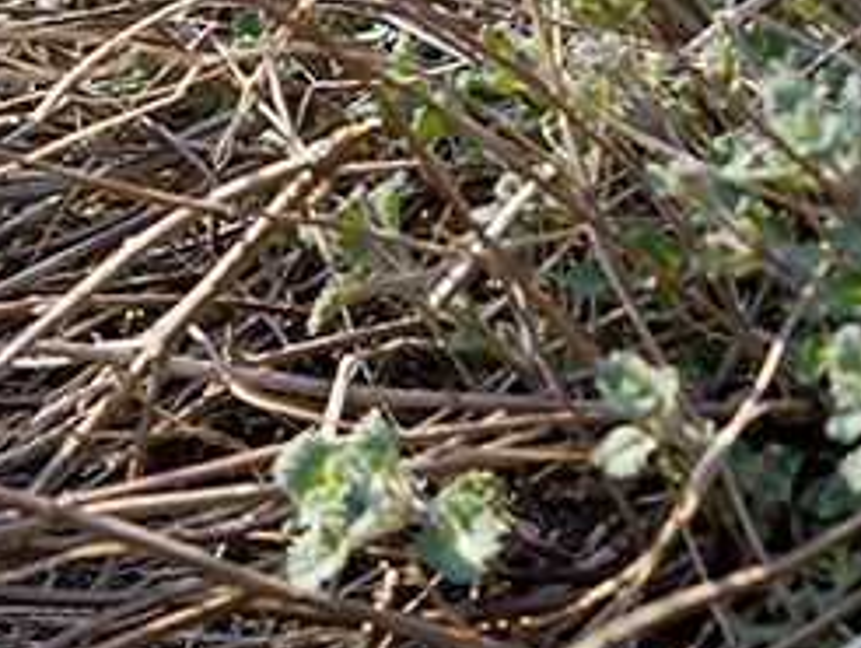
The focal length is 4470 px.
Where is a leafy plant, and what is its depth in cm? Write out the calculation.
Location: (383, 506)
Edge pixels: (274, 478), (505, 530)
Size in pixels = sqrt((505 - 274)^2 + (530 - 478)^2) = 237 px
Real size ≈ 4.4 cm
Distance = focal length * real size / size in pixels = 4470 * 4.4 / 237 = 83.0 cm
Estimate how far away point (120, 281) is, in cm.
96.8
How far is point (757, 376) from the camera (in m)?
0.861
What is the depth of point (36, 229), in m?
0.996
